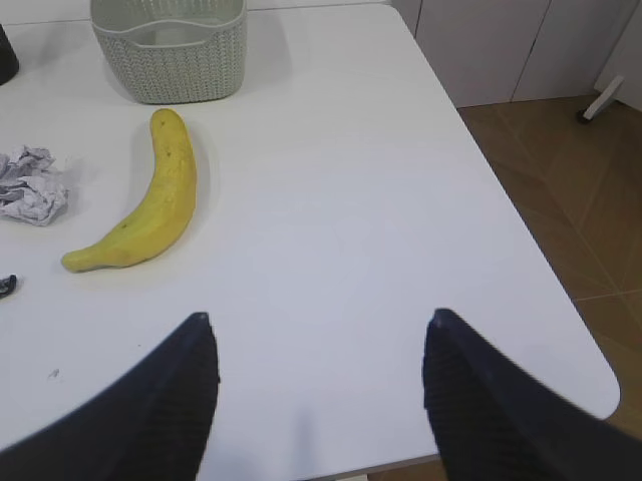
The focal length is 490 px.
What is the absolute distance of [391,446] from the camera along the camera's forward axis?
0.318m

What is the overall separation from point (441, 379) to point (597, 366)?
0.316 m

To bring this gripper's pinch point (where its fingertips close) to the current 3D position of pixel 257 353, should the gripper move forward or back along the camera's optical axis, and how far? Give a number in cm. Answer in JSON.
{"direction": "forward", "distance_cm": 23.4}

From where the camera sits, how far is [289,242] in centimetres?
42.1

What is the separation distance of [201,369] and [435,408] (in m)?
0.051

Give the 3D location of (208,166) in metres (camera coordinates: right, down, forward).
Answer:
(-0.111, -0.053, 0.478)

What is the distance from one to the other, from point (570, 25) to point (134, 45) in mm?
1401

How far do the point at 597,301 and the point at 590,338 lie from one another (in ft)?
3.039

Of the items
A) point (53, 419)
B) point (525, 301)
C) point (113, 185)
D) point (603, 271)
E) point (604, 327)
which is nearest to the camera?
point (53, 419)

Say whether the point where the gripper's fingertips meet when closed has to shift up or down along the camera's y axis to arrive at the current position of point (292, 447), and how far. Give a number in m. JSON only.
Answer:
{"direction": "down", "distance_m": 0.119}

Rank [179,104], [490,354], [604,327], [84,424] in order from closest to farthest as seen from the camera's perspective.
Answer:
[84,424] < [490,354] < [179,104] < [604,327]

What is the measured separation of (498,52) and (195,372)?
160.5 cm

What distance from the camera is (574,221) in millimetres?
1331

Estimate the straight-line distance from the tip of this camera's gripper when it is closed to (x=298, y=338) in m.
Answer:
0.250

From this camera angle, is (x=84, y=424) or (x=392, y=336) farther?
(x=392, y=336)

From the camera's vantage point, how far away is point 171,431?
0.086 metres

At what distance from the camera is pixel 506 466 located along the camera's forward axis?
7.3 centimetres

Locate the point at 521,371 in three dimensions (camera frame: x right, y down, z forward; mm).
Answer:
(35, 27, 88)

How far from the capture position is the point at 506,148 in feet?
4.955

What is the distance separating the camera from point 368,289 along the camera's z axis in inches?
15.47

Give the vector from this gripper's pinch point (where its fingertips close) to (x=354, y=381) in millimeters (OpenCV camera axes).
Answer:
(23, 86, 223)

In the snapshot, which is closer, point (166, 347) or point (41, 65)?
point (166, 347)

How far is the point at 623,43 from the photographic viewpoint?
1516 mm

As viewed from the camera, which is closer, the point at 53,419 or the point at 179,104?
the point at 53,419

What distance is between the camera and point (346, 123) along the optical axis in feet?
1.731

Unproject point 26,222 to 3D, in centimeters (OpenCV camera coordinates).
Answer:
(-25.3, 0.1, 42.3)

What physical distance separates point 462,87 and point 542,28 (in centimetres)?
27.1
